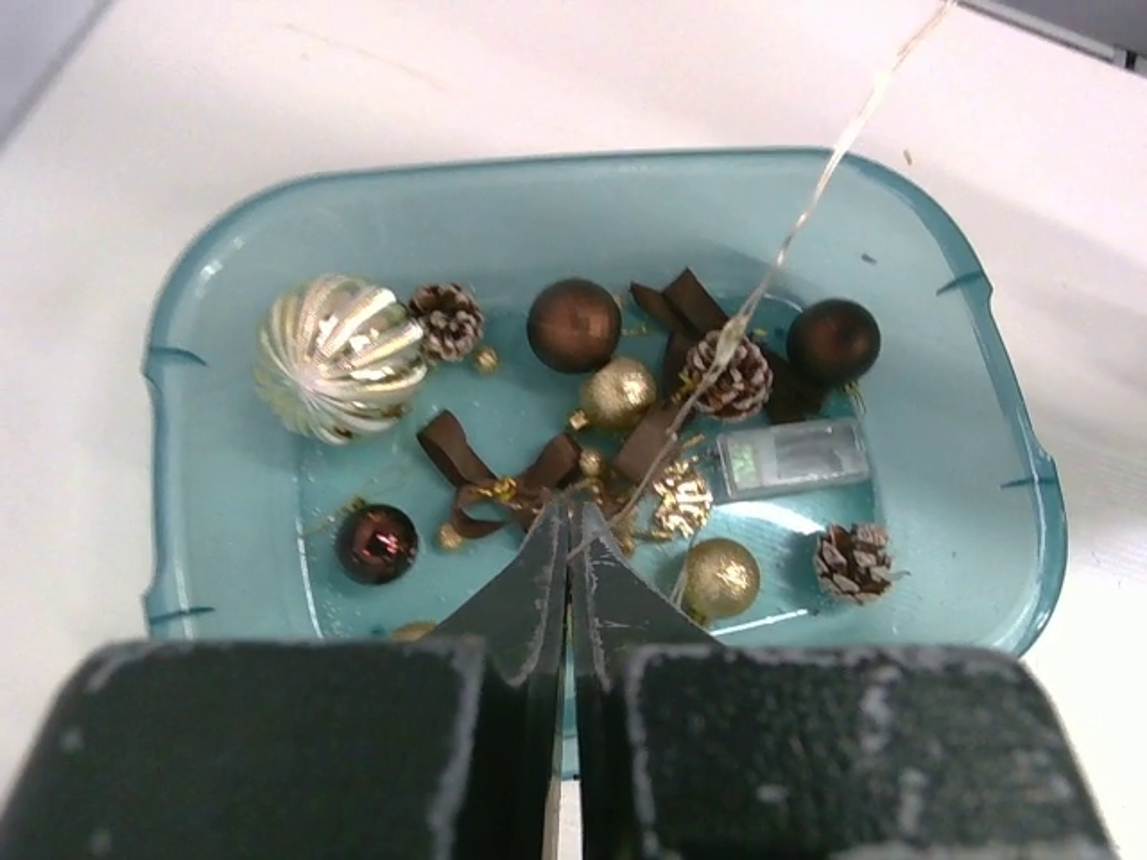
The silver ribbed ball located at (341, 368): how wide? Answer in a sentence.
The silver ribbed ball located at (341, 368) is approximately 2.7 inches in width.
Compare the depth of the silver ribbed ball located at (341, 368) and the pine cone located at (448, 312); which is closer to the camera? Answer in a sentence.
Checking the silver ribbed ball located at (341, 368) against the pine cone located at (448, 312), the one with less depth is the silver ribbed ball.
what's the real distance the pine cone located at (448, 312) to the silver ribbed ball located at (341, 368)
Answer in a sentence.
The silver ribbed ball located at (341, 368) lies at a distance from the pine cone located at (448, 312) of about 2.8 inches.
